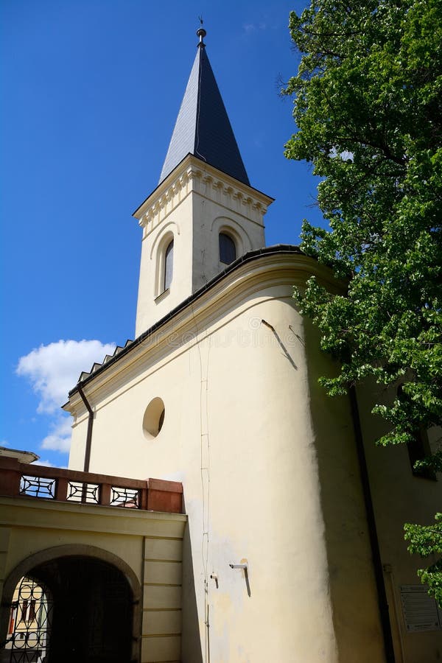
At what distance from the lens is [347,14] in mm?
11188

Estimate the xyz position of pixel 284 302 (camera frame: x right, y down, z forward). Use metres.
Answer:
(1.33, -0.61, 11.15)

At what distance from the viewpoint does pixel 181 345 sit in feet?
43.7

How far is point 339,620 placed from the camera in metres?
8.55

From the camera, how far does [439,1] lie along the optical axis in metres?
8.45

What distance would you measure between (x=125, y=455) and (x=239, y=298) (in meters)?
5.55

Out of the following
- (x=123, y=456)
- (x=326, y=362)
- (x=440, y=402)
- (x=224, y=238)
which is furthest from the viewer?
(x=224, y=238)

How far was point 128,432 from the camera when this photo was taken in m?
14.4

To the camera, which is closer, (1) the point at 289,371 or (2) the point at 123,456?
(1) the point at 289,371

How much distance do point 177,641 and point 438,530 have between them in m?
5.83

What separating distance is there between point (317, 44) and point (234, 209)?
313 inches

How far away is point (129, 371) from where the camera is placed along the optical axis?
49.7ft

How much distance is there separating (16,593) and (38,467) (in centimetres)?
1247

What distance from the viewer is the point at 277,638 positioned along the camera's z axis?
341 inches

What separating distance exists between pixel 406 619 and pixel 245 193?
14449 millimetres

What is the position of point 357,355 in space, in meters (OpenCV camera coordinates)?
(2.40, 0.42, 9.34)

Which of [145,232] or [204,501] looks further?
[145,232]

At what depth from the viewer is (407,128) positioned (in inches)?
369

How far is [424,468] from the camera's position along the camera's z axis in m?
12.3

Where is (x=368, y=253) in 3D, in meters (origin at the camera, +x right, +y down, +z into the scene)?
(2.66, -1.40, 9.59)

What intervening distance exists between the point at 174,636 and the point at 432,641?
4929 millimetres

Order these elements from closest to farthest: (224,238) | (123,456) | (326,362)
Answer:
1. (326,362)
2. (123,456)
3. (224,238)
